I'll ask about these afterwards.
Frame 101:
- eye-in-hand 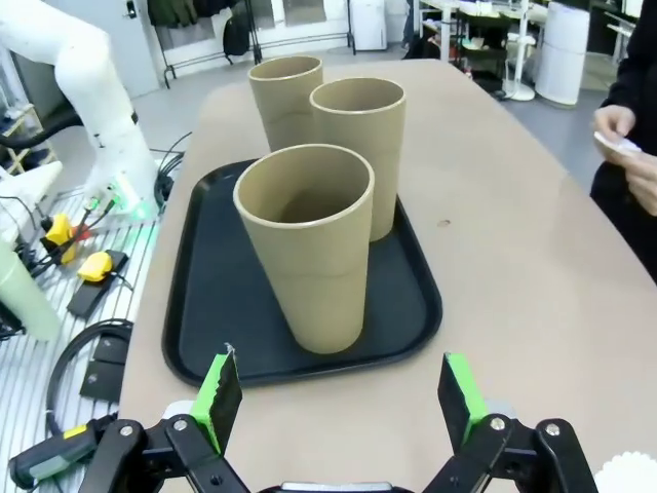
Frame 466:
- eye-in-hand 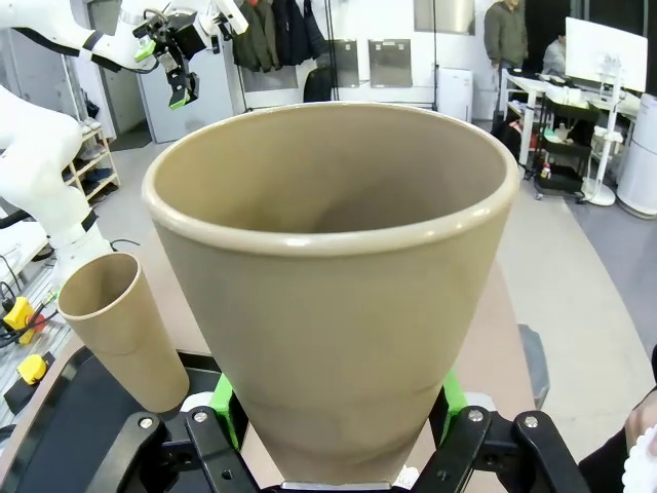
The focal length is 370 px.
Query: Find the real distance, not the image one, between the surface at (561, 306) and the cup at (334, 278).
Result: Roughly 181.3 cm in a straight line.
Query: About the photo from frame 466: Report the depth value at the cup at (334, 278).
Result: Close to 5.6 cm.
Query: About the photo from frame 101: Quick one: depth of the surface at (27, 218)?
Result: That's 69.9 cm.
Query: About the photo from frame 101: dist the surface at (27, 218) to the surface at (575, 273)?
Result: ~108.5 cm
